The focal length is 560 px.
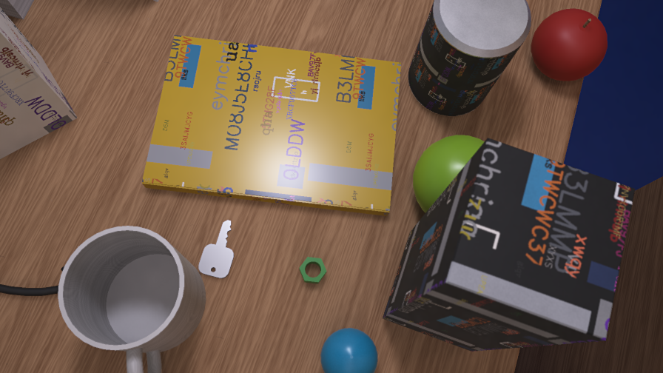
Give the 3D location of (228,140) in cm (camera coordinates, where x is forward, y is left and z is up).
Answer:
(47.7, 8.7, 3.9)

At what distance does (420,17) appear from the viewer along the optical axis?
0.540 metres

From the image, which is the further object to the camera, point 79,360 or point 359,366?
point 79,360

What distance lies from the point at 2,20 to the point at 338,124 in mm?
264

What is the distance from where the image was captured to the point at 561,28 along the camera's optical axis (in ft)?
1.577

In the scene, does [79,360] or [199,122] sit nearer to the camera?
[79,360]

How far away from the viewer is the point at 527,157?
27.5 cm

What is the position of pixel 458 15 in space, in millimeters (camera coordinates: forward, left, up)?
(413, -93, 126)

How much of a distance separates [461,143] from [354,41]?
6.29 inches

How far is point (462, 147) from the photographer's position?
0.430 meters

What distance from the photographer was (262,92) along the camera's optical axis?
493 mm

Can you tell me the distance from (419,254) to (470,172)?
9.3cm

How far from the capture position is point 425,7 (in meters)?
0.544

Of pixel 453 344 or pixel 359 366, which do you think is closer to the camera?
pixel 359 366

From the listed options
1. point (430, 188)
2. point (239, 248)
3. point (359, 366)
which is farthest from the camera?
point (239, 248)

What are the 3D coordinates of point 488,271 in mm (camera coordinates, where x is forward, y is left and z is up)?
(257, -71, -39)

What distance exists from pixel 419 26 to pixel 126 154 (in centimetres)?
29.4

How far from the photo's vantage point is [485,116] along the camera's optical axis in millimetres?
512

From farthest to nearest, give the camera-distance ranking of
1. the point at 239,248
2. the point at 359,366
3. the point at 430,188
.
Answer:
the point at 239,248, the point at 430,188, the point at 359,366

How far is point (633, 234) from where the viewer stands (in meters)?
0.932

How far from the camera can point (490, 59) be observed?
412mm

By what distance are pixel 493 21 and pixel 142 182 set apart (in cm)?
30.3

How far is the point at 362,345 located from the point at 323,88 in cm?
22.2
